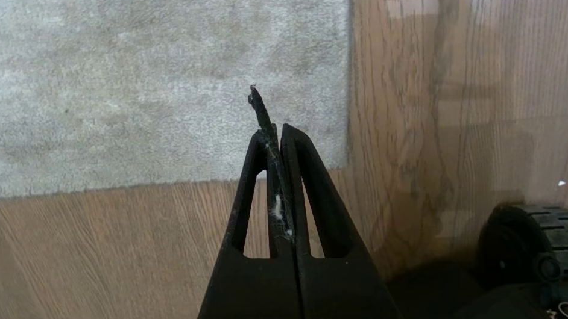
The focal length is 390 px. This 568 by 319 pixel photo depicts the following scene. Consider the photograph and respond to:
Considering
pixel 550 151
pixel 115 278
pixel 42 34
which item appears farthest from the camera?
pixel 115 278

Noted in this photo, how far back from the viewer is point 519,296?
14.55 inches

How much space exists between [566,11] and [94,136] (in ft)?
1.834

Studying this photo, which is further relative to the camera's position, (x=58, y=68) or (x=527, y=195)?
(x=527, y=195)

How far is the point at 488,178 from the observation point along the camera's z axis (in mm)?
540

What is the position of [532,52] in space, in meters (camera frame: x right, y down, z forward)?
(0.283, -0.123, 0.474)

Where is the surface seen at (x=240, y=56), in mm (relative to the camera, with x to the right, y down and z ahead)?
(-50, -116, 433)

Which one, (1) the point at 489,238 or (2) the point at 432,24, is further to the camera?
(1) the point at 489,238

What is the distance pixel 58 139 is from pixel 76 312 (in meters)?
0.300

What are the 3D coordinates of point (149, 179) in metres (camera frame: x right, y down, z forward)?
(-0.175, 0.025, 0.491)

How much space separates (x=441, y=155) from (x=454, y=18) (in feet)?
0.548

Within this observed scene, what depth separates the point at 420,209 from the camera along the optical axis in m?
0.553

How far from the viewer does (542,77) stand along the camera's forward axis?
1.600 ft

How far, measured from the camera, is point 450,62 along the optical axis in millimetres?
471

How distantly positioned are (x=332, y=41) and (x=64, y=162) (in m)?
0.361

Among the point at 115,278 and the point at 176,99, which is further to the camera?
the point at 115,278

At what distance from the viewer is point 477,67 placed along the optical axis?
476 mm

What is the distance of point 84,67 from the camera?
428 mm

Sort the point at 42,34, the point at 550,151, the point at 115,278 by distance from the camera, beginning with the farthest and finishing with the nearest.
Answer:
the point at 115,278, the point at 550,151, the point at 42,34

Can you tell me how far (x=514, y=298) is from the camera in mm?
367

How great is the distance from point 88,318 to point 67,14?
46.2 cm

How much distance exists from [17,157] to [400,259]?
0.542m

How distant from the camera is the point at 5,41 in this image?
410mm
